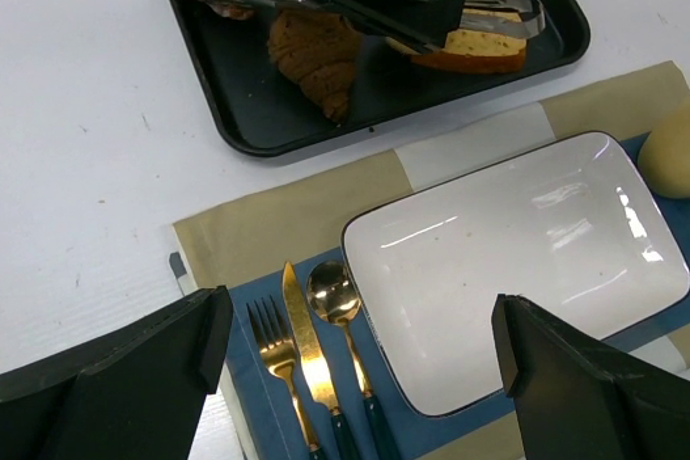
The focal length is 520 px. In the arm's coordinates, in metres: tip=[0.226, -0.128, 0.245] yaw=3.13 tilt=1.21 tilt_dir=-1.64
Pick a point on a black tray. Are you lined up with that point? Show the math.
Black tray: pixel (265, 117)
Going straight down, the gripper lands at: (325, 372)
Error right in the image ~ -0.058 m
Error up in the image ~ 0.200 m
Image right, in the arm's axes = (cos(yaw), sin(yaw)) = (cos(3.13), sin(3.13)) = (-1.000, 0.012)
Image up, in the arm's axes = (-sin(yaw), cos(yaw)) = (-0.012, -1.000)
Move = error right * image right + error up * image up = -0.058 * (-1.000, 0.012) + 0.200 * (-0.012, -1.000) = (0.056, -0.201) m
Target = tip + move = (0.226, -0.128) + (0.056, -0.201) = (0.282, -0.329) m
Distance to move = sqrt(0.056**2 + (-0.201)**2) = 0.209 m
Lined up (within 0.02 m)? 0.209 >= 0.02, so no
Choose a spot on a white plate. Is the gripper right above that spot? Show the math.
White plate: pixel (558, 226)
Going straight down, the gripper lands at: (325, 372)
Error right in the image ~ 0.181 m
Error up in the image ~ 0.117 m
Image right, in the arm's axes = (cos(yaw), sin(yaw)) = (cos(3.13), sin(3.13)) = (-1.000, 0.012)
Image up, in the arm's axes = (-sin(yaw), cos(yaw)) = (-0.012, -1.000)
Move = error right * image right + error up * image up = 0.181 * (-1.000, 0.012) + 0.117 * (-0.012, -1.000) = (-0.182, -0.115) m
Target = tip + move = (0.226, -0.128) + (-0.182, -0.115) = (0.044, -0.243) m
Distance to move = sqrt((-0.182)**2 + (-0.115)**2) = 0.215 m
Lined up (within 0.02 m)? 0.215 >= 0.02, so no
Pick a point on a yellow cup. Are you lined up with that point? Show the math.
Yellow cup: pixel (686, 163)
Going straight down, the gripper lands at: (325, 372)
Error right in the image ~ 0.266 m
Error up in the image ~ 0.156 m
Image right, in the arm's axes = (cos(yaw), sin(yaw)) = (cos(3.13), sin(3.13)) = (-1.000, 0.012)
Image up, in the arm's axes = (-sin(yaw), cos(yaw)) = (-0.012, -1.000)
Move = error right * image right + error up * image up = 0.266 * (-1.000, 0.012) + 0.156 * (-0.012, -1.000) = (-0.268, -0.153) m
Target = tip + move = (0.226, -0.128) + (-0.268, -0.153) = (-0.042, -0.281) m
Distance to move = sqrt((-0.268)**2 + (-0.153)**2) = 0.309 m
Lined up (within 0.02 m)? 0.309 >= 0.02, so no
